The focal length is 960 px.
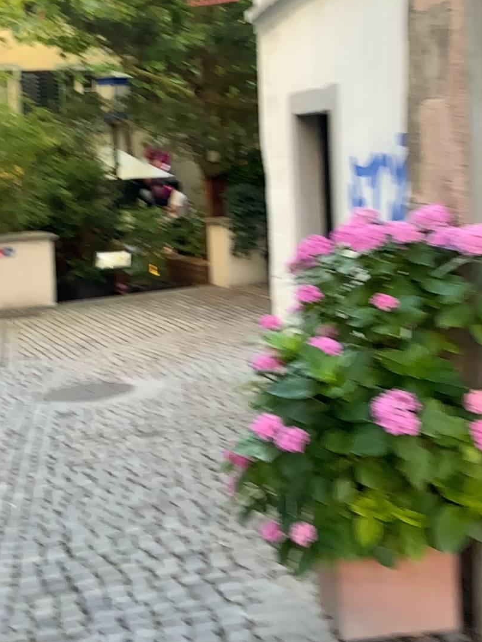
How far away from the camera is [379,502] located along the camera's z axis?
2.72 metres

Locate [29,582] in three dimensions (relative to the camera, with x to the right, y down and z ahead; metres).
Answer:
(-0.81, 0.99, 3.75)

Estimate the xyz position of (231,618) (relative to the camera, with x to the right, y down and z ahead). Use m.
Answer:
(-0.04, 0.99, 3.33)

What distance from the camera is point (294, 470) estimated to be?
9.46 feet

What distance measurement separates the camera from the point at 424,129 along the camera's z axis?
3412mm

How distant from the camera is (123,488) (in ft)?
15.9

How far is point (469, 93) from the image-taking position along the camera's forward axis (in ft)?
9.07

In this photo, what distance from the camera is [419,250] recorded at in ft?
9.04

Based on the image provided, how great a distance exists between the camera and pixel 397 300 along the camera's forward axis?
2808 millimetres

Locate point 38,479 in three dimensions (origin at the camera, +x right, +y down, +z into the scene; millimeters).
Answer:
(-1057, 821, 5067)

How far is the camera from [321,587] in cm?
306

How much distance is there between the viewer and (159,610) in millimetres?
3441
